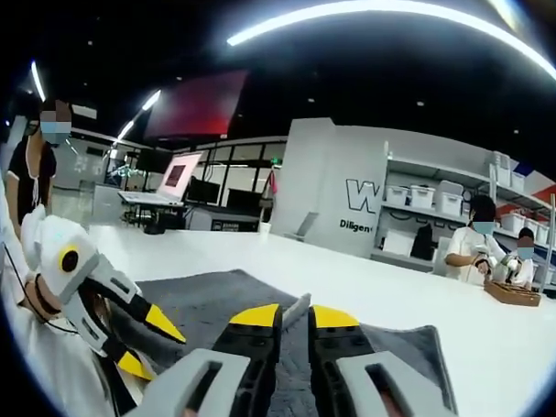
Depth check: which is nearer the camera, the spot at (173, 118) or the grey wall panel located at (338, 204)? spot at (173, 118)
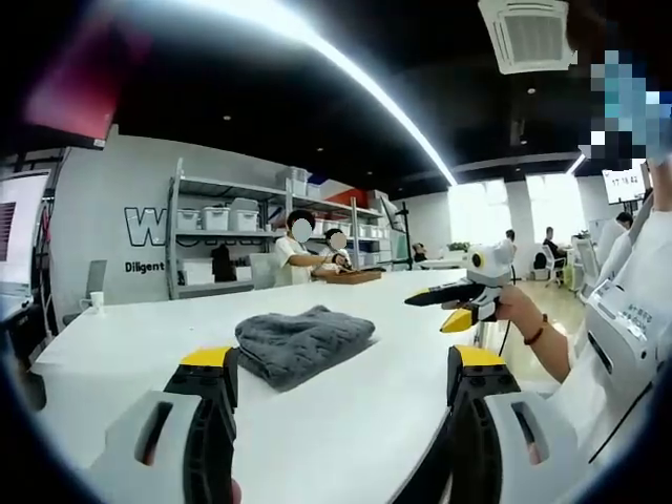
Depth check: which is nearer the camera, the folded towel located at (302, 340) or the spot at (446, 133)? folded towel located at (302, 340)
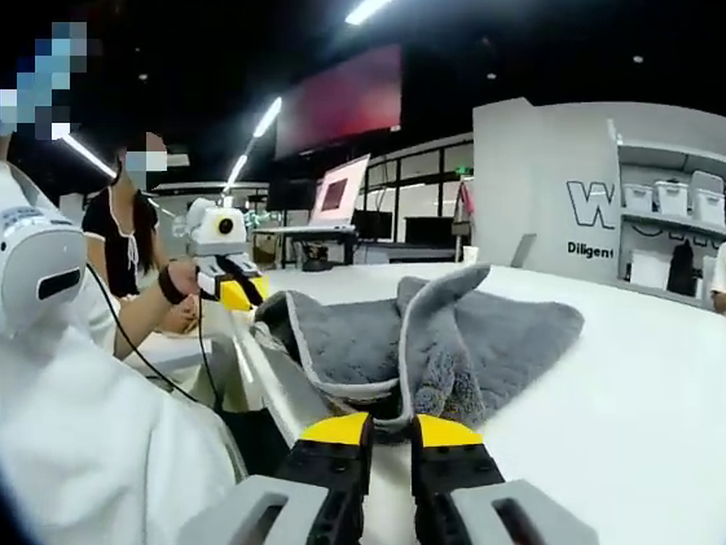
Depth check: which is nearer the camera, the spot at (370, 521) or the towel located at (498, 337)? spot at (370, 521)
